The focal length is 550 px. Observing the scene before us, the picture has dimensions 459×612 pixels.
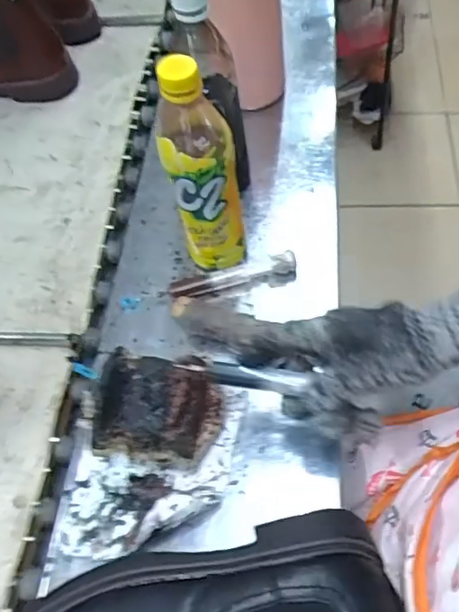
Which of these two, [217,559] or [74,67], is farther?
[74,67]

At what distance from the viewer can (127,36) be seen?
885 millimetres

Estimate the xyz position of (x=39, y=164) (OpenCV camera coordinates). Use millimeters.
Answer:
(-237, -178, 741)

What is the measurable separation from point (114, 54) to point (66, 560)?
712mm

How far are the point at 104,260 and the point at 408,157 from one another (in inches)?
48.61

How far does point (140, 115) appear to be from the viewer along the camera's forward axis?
2.579 feet

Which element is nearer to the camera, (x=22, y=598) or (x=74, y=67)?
(x=22, y=598)

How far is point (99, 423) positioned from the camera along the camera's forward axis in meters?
0.417

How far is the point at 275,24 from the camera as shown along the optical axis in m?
0.639

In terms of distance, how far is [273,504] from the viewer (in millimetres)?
536

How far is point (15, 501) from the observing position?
1.676ft

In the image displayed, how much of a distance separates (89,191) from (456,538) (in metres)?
0.561

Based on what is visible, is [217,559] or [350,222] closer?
[217,559]

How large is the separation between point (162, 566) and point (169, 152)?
12.15 inches

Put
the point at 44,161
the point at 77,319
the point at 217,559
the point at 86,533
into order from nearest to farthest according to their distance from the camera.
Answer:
1. the point at 217,559
2. the point at 86,533
3. the point at 77,319
4. the point at 44,161

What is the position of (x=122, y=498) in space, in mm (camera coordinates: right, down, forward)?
(-86, 159, 464)

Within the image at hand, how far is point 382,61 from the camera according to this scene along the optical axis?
1.480m

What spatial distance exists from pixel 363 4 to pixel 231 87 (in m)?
1.019

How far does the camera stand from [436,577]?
13.16 inches

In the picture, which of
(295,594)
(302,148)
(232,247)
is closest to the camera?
(295,594)

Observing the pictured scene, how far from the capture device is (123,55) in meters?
0.870

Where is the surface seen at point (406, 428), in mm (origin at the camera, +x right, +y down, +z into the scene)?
(152, 106, 456)

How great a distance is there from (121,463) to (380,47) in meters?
1.355
